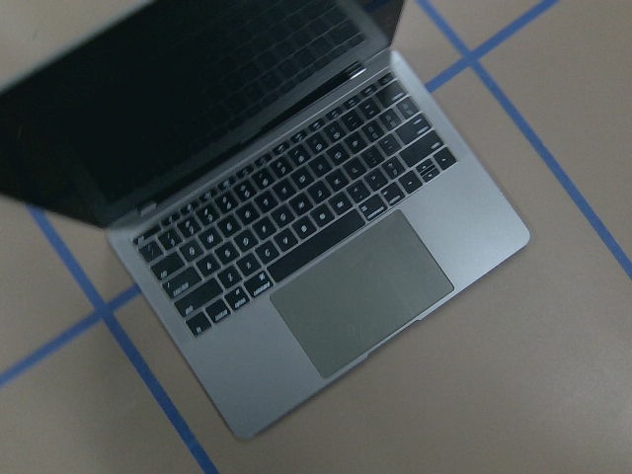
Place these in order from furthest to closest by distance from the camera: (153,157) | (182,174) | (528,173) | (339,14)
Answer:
(528,173) → (182,174) → (153,157) → (339,14)

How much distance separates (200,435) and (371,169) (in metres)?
0.269

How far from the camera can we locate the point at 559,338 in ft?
1.316

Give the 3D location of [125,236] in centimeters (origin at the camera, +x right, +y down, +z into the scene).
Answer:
(-16.2, -0.2, 39.1)

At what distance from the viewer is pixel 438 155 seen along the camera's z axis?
1.331ft

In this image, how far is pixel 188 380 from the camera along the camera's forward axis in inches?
15.18

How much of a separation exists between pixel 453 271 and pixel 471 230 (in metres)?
0.039

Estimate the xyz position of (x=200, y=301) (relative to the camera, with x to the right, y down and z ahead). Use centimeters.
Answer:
(-9.7, 5.3, 38.5)

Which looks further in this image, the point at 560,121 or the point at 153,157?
the point at 560,121

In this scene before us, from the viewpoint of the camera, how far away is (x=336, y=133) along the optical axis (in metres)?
0.404

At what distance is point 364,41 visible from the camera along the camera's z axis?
0.367 metres

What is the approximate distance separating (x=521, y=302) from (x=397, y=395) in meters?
0.136

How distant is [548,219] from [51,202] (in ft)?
1.316

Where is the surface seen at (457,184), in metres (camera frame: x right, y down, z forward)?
(0.125, -0.048, 0.405)

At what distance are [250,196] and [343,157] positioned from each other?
8.8 cm

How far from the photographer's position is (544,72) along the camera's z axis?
426mm

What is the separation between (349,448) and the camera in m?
0.384

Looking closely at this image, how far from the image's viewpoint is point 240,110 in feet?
1.136

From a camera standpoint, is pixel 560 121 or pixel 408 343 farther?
pixel 560 121

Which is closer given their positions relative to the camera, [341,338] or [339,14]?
[339,14]

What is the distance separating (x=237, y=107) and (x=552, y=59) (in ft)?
0.988

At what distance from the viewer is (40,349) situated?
1.260ft

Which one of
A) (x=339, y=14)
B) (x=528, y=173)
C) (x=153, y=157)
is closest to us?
(x=339, y=14)
